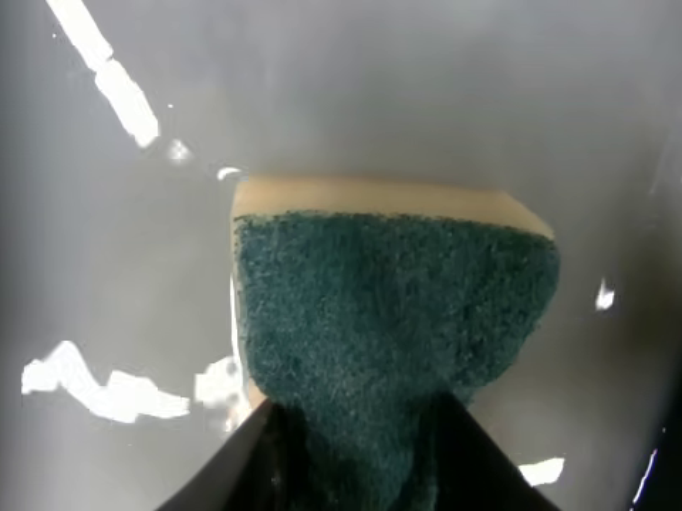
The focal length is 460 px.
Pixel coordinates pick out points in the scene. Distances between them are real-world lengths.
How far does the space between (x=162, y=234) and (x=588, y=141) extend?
0.092 m

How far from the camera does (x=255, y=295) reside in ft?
0.266

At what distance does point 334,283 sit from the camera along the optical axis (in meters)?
0.080

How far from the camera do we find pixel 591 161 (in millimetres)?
98

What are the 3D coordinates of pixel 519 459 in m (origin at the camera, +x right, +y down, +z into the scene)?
(0.046, 0.053, 0.117)

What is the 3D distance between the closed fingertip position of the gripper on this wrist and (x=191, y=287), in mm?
45

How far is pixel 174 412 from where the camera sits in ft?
0.351

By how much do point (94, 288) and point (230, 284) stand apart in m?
0.028

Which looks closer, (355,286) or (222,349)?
(355,286)

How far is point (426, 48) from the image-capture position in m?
0.090

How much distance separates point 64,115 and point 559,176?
0.330 feet

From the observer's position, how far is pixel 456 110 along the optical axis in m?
0.093

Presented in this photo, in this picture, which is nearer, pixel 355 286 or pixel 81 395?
pixel 355 286

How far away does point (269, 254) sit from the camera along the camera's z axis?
3.11 inches

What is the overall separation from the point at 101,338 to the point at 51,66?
2.15 inches

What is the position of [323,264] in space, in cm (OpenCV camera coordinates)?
(-0.3, 0.2, 7.9)

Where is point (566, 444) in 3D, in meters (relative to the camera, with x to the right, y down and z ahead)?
(0.059, 0.049, 0.116)

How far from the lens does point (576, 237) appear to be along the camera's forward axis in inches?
4.01

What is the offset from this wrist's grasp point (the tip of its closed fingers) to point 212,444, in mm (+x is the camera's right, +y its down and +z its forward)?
(-34, 11, 15)

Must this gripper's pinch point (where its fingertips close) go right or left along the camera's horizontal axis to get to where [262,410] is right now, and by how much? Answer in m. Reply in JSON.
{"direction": "left", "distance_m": 0.018}

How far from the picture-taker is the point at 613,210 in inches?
3.96

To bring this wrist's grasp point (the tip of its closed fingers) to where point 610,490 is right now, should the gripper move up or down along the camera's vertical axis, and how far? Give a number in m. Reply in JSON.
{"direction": "down", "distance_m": 0.030}

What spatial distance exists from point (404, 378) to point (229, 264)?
0.043 m

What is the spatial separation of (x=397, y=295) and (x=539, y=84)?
5.4cm
